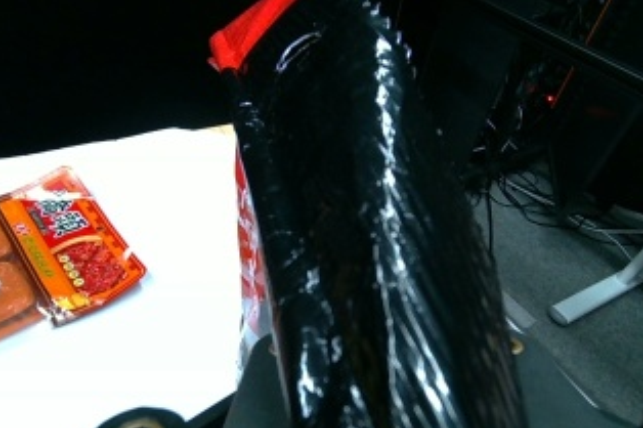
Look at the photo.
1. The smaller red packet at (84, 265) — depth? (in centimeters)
Roughly 41.7 cm.
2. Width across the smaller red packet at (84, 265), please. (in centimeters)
That'd be about 8.3 cm.
